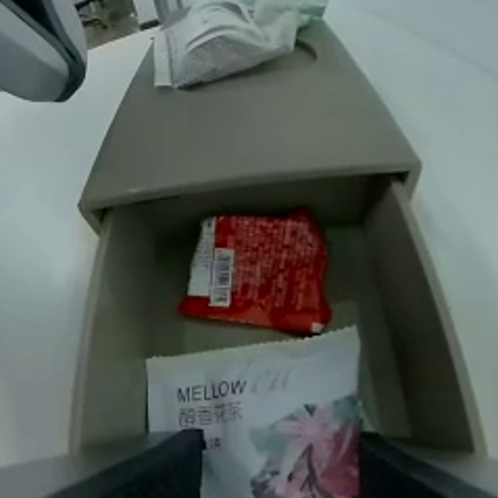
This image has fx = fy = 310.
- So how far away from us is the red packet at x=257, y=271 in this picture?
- 0.133 meters
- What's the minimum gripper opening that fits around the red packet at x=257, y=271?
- 0.058 meters
